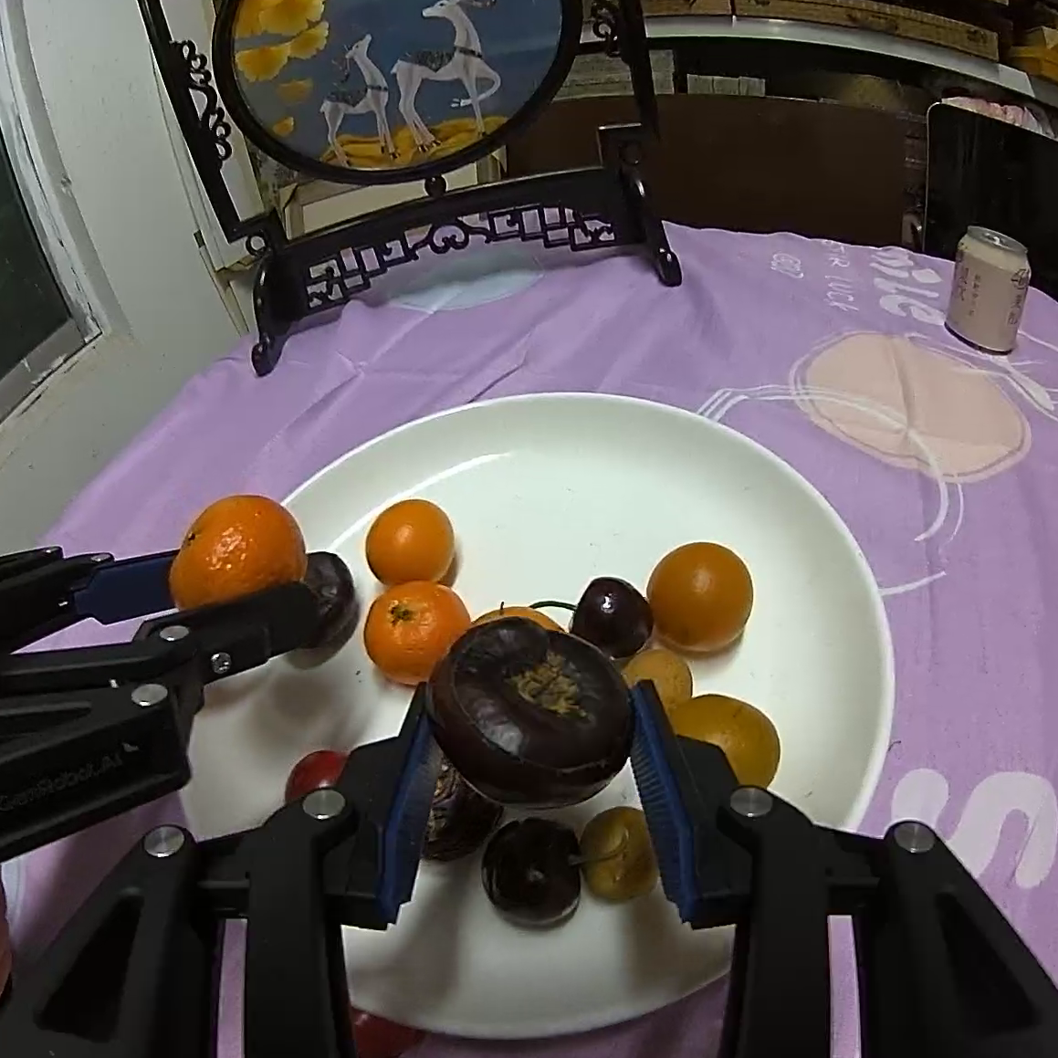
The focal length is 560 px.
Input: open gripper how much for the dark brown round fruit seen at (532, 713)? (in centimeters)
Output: ~4.0 cm
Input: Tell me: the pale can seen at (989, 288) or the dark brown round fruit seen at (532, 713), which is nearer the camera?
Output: the dark brown round fruit
